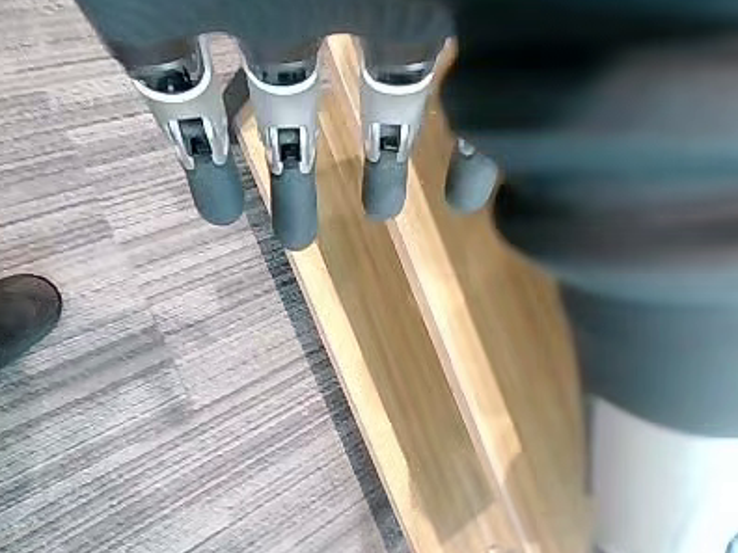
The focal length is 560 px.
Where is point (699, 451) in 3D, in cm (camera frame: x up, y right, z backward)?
(-2.0, 3.8, -6.7)

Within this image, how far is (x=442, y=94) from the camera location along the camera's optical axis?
0.067 m

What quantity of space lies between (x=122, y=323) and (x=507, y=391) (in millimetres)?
359

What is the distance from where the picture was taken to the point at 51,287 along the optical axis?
48.5 cm

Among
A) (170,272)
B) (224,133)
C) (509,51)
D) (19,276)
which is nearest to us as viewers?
(509,51)

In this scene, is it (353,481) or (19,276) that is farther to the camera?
(353,481)

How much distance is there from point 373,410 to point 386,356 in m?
0.056

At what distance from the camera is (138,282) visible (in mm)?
539

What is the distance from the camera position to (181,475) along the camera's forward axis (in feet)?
1.746

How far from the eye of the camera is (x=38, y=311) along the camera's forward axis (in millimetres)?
465

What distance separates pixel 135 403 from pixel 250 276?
17.9 cm

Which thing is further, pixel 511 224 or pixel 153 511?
pixel 153 511

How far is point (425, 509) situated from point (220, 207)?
0.503 metres

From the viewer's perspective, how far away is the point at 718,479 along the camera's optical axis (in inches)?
2.70

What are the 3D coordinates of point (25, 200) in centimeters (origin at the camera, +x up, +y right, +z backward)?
(7.0, -31.4, -49.5)

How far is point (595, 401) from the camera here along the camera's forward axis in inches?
3.02

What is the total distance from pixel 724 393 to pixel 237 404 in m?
0.556

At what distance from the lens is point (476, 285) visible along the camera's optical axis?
402 millimetres

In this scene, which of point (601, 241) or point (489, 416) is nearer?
point (601, 241)

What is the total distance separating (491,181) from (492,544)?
1.879ft

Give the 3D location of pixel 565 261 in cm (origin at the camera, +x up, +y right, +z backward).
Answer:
(0.1, 2.1, -6.4)

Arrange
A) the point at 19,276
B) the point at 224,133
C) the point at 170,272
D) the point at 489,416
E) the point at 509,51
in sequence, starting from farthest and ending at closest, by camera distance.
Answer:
the point at 170,272
the point at 19,276
the point at 489,416
the point at 224,133
the point at 509,51

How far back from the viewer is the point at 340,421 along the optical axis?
0.642m
